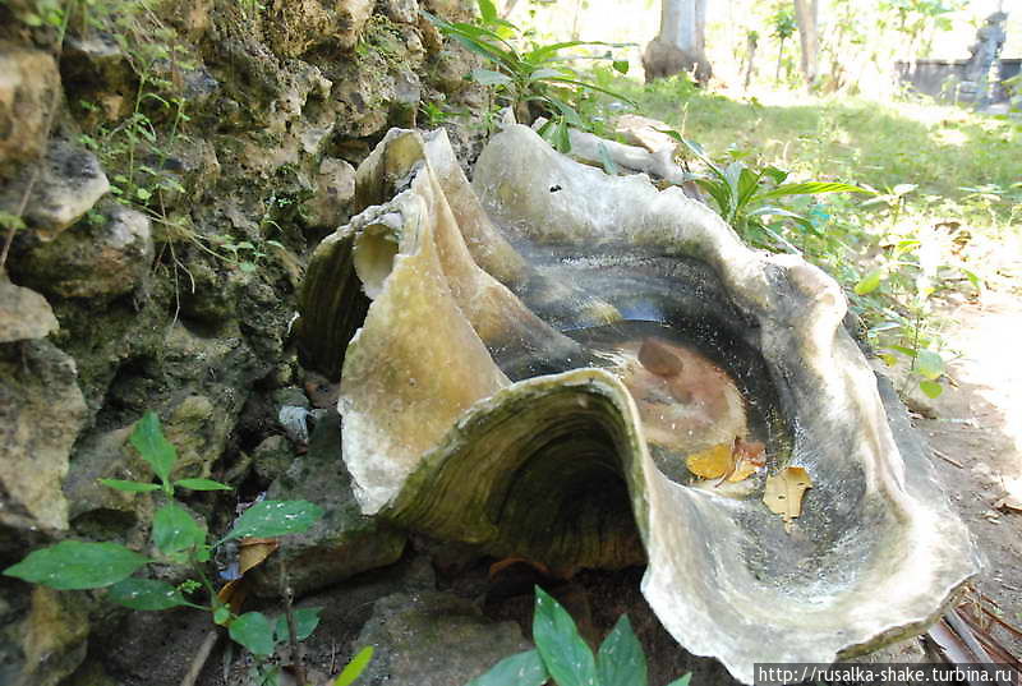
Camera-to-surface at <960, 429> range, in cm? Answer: The depth is 154.0 centimeters.
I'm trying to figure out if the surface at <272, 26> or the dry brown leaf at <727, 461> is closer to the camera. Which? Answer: The dry brown leaf at <727, 461> is closer.
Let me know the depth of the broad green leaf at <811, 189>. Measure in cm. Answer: Maybe 169.5 centimeters.
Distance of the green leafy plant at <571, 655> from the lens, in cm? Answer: Roughly 71.4 centimeters.
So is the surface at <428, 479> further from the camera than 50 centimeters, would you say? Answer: yes
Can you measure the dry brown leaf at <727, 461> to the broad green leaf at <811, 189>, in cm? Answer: roughly 85.9 centimeters
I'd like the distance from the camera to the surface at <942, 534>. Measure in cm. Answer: Depth: 76.3 centimeters.
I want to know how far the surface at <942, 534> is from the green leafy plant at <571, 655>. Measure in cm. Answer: My estimate is 30.2 centimeters.
